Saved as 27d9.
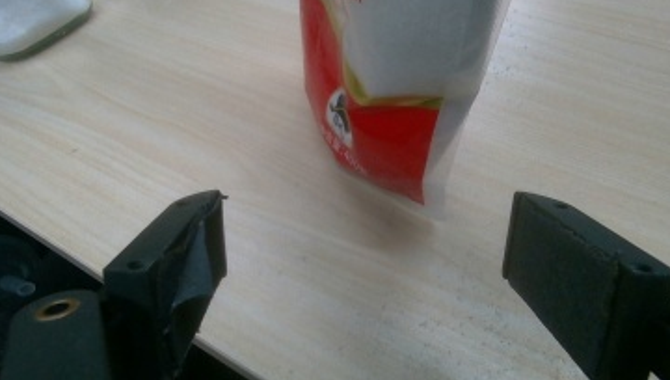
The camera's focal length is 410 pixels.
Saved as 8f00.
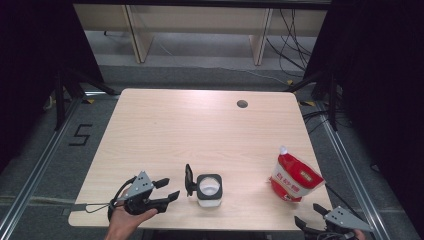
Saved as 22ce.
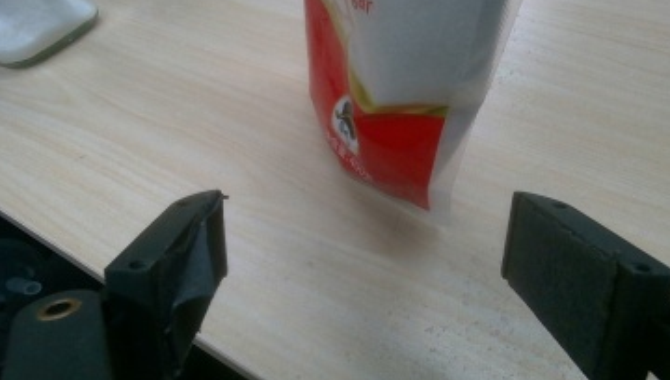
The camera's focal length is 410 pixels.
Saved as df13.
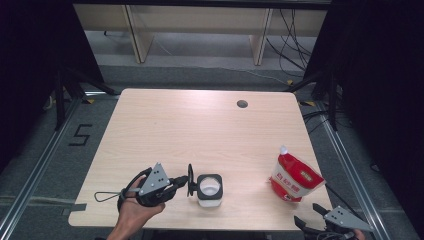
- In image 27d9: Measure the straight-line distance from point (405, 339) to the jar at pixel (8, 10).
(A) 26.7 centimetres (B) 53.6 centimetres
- A
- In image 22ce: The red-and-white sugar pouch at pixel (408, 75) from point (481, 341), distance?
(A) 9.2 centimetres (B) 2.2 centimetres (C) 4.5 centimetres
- A
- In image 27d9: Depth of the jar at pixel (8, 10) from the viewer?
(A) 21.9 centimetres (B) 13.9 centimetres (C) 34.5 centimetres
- A
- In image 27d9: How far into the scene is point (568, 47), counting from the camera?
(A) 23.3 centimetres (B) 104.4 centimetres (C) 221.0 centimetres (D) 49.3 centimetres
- A
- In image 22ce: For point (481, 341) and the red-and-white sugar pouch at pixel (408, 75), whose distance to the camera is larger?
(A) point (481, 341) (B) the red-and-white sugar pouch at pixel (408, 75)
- A
